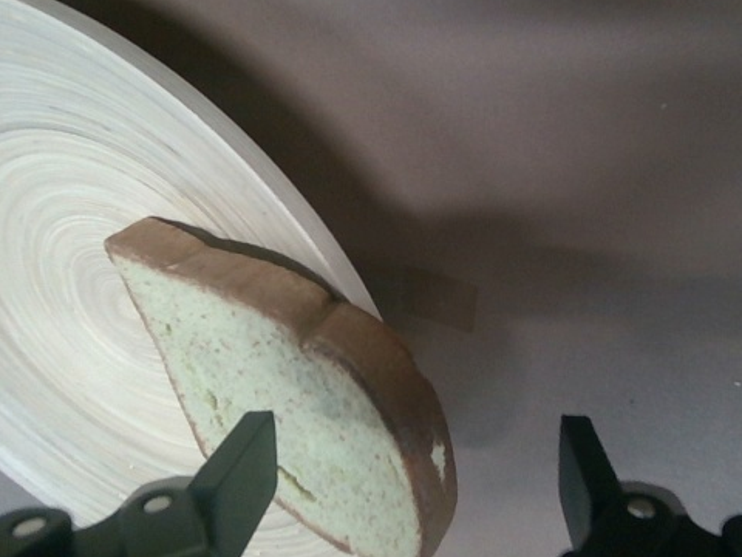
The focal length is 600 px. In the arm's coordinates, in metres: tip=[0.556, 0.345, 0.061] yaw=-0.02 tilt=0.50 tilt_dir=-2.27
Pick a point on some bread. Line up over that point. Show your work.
Bread: pixel (249, 334)
Where the gripper would land: (425, 432)
Gap right in the picture ≈ -0.061 m
Gap up in the picture ≈ 0.013 m
Picture right, in the arm's axes = (cos(yaw), sin(yaw)) = (cos(-0.02), sin(-0.02)) = (1.000, -0.020)
Picture up, in the arm's axes = (-sin(yaw), cos(yaw)) = (0.020, 1.000)
Move = gap right * picture right + gap up * picture up = -0.061 * (1.000, -0.020) + 0.013 * (0.020, 1.000) = (-0.061, 0.014) m
Goal = tip + move = (0.556, 0.345) + (-0.061, 0.014) = (0.495, 0.359) m
Length of the move = sqrt((-0.061)^2 + 0.014^2) = 0.063 m
Lined up to begin with (within 0.02 m)? 0.063 >= 0.02, so no
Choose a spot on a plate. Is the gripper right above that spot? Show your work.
Plate: pixel (88, 140)
Where the gripper would land: (425, 432)
Gap right in the picture ≈ -0.151 m
Gap up in the picture ≈ 0.052 m
Picture right, in the arm's axes = (cos(yaw), sin(yaw)) = (cos(-0.02), sin(-0.02)) = (1.000, -0.020)
Picture up, in the arm's axes = (-sin(yaw), cos(yaw)) = (0.020, 1.000)
Move = gap right * picture right + gap up * picture up = -0.151 * (1.000, -0.020) + 0.052 * (0.020, 1.000) = (-0.150, 0.055) m
Goal = tip + move = (0.556, 0.345) + (-0.150, 0.055) = (0.406, 0.400) m
Length of the move = sqrt((-0.150)^2 + 0.055^2) = 0.160 m
Lined up (within 0.02 m)? 0.160 >= 0.02, so no
